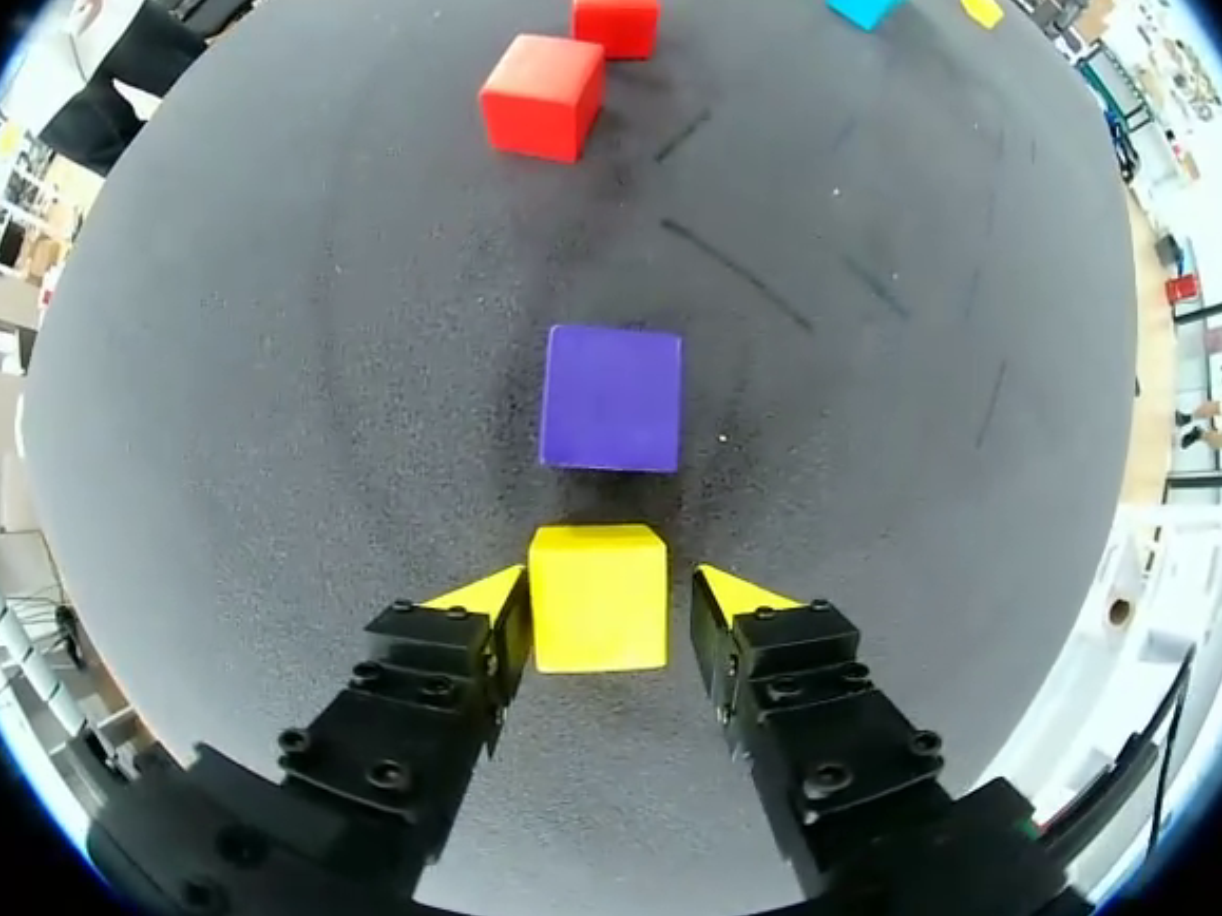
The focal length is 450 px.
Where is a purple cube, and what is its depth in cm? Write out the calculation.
Pixel: (611, 397)
Edge pixels: (607, 471), (617, 330)
Apparent size = sqrt((617 - 607)^2 + (471 - 330)^2) = 141 px
Real size ≈ 3.0 cm
Depth = focal length * real size / apparent size = 450 * 3.0 / 141 = 9.6 cm
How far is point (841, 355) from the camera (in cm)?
13.3
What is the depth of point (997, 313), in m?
0.144
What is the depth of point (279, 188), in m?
0.119
